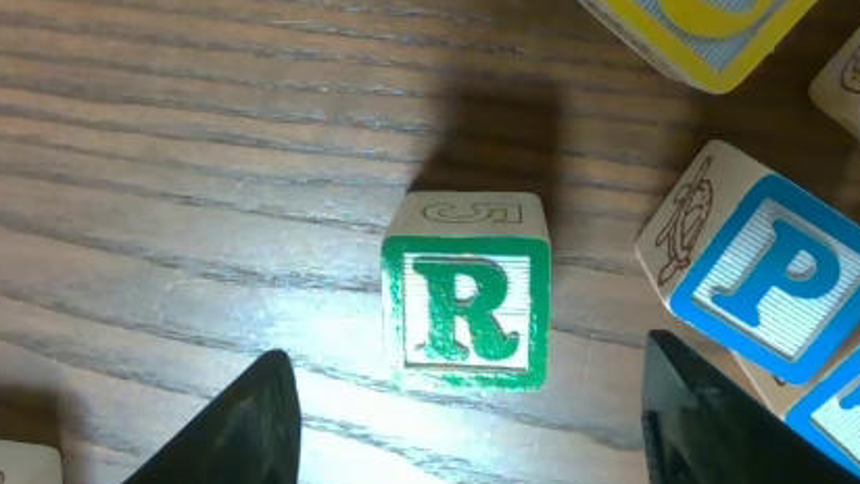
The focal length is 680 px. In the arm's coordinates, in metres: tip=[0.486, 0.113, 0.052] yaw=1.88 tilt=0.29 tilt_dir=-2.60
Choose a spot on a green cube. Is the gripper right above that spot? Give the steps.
Green cube: pixel (468, 238)
Where the gripper would land: (460, 324)
Gap right in the picture: about 0.001 m
Gap up in the picture: about 0.016 m
Picture right, in the arm's axes = (cos(yaw), sin(yaw)) = (cos(1.88), sin(1.88)) = (-0.304, 0.953)
Picture up, in the arm's axes = (-sin(yaw), cos(yaw)) = (-0.953, -0.304)
Move = gap right * picture right + gap up * picture up = 0.001 * (-0.304, 0.953) + 0.016 * (-0.953, -0.304) = (-0.016, -0.004) m
New position = tip + move = (0.486, 0.113) + (-0.016, -0.004) = (0.470, 0.109) m
Distance to move = sqrt((-0.016)^2 + (-0.004)^2) = 0.016 m
Lined up (within 0.02 m)? 0.016 < 0.02, so yes
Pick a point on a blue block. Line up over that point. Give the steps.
Blue block: pixel (794, 272)
Where the gripper would land: (460, 324)
Gap right in the picture: about 0.057 m
Gap up in the picture: about 0.011 m
Picture right, in the arm's axes = (cos(yaw), sin(yaw)) = (cos(1.88), sin(1.88)) = (-0.304, 0.953)
Picture up, in the arm's axes = (-sin(yaw), cos(yaw)) = (-0.953, -0.304)
Move = gap right * picture right + gap up * picture up = 0.057 * (-0.304, 0.953) + 0.011 * (-0.953, -0.304) = (-0.028, 0.051) m
New position = tip + move = (0.486, 0.113) + (-0.028, 0.051) = (0.458, 0.164) m
Distance to move = sqrt((-0.028)^2 + 0.051^2) = 0.058 m
Lined up before the move (within 0.02 m)? 0.058 >= 0.02, so no
